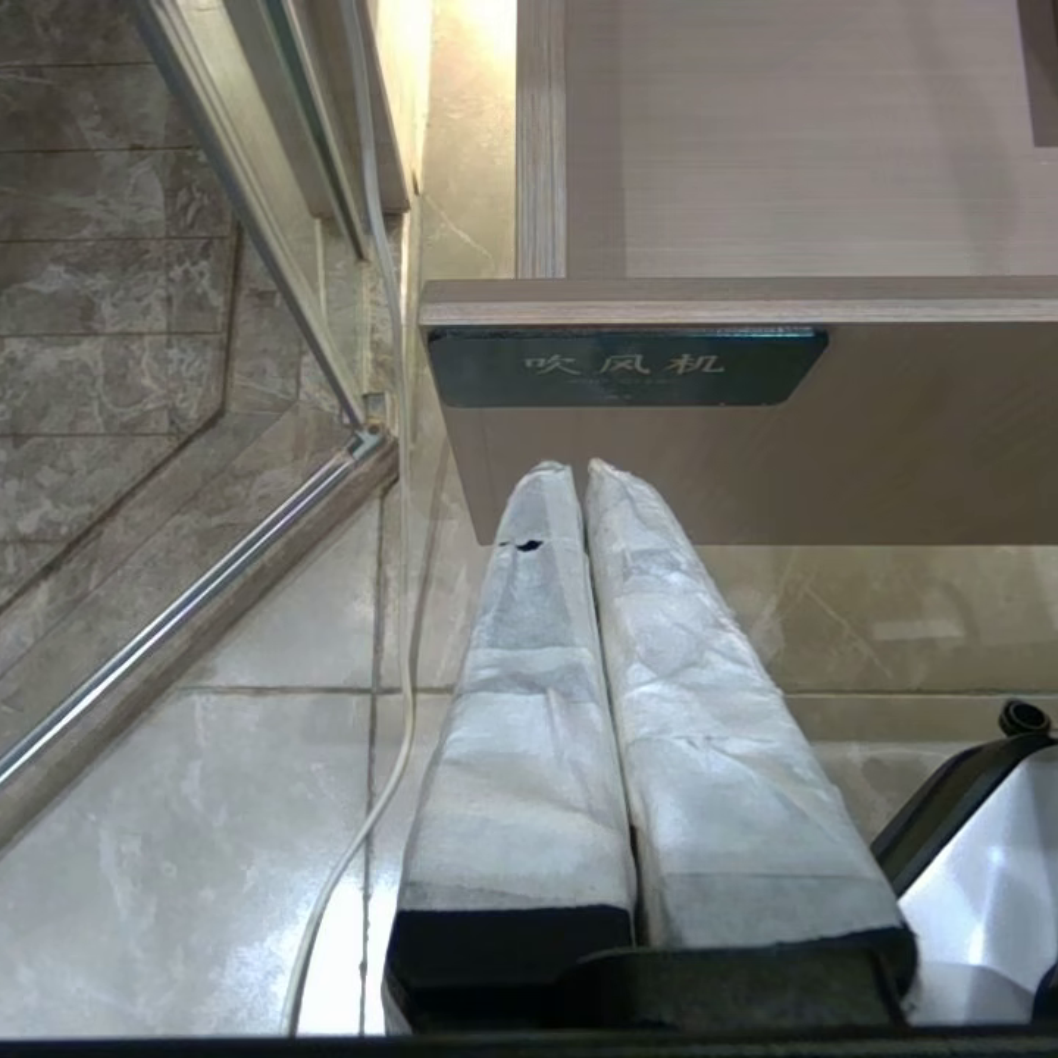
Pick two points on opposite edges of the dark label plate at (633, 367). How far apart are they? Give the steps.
Physical size ≈ 10.5 cm
Endpoints: (432, 367), (811, 367)
Size in pixels = 811 - 432 = 379 px
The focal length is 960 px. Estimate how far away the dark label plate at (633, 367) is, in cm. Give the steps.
Distance from the camera = focal length · physical size / size in pixels = 960 · 10.5 / 379 = 26.6 cm
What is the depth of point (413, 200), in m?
0.689
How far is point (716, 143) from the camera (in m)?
0.457
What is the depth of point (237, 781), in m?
0.620
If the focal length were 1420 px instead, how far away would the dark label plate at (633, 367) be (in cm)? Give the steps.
Distance from the camera = focal length · physical size / size in pixels = 1420 · 10.5 / 379 = 39.3 cm
